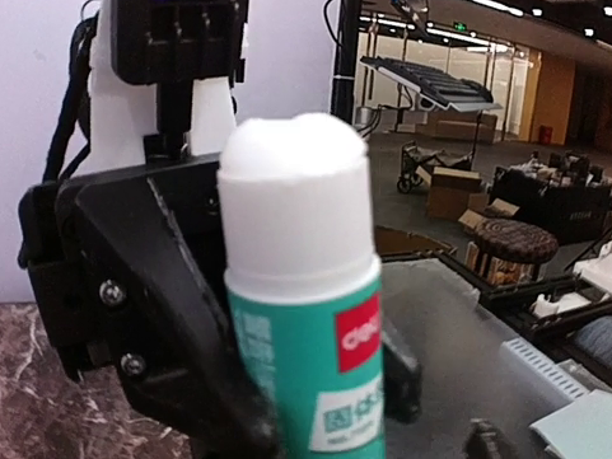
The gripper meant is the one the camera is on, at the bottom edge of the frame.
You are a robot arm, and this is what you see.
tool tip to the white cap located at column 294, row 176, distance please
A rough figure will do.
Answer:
about 0.07 m
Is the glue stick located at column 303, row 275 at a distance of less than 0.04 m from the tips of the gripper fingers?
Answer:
nope
